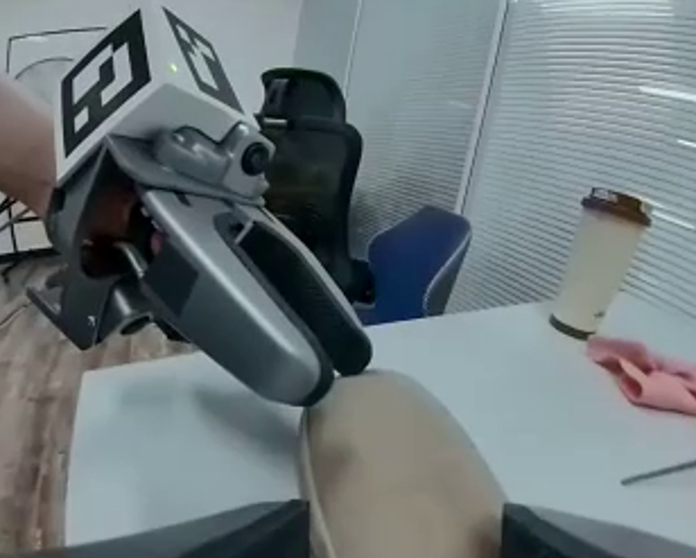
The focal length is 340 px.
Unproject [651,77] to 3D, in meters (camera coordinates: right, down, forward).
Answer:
(0.704, -0.536, 0.603)

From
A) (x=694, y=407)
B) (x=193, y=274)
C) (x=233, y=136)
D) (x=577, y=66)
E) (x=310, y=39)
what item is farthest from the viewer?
(x=310, y=39)

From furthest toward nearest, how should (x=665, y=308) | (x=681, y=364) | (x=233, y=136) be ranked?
(x=665, y=308) → (x=681, y=364) → (x=233, y=136)

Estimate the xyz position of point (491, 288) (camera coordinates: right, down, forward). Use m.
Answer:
(0.481, 0.021, 1.090)

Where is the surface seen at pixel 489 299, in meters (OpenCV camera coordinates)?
(0.476, 0.060, 1.095)

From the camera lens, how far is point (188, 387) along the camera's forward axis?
9.01 inches

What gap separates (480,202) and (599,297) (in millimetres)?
835

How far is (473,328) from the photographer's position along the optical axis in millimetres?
365

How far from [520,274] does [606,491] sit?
3.027 feet

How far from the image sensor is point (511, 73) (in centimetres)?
97.6

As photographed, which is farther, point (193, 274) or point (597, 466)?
point (597, 466)

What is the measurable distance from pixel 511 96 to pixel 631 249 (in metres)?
0.881

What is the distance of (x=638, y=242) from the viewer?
32.5 cm

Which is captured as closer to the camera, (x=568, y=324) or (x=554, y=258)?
(x=568, y=324)

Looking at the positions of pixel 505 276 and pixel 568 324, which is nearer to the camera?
pixel 568 324

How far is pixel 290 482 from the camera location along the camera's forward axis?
16.1 cm

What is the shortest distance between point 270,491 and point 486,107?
1266 mm

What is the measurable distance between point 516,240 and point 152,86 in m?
1.061

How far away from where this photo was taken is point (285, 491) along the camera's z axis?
155 mm

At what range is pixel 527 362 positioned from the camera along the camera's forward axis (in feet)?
1.005

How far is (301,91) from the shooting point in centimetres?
99.6

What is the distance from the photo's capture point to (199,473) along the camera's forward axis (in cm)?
16.1

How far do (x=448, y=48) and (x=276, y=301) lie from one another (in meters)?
1.481
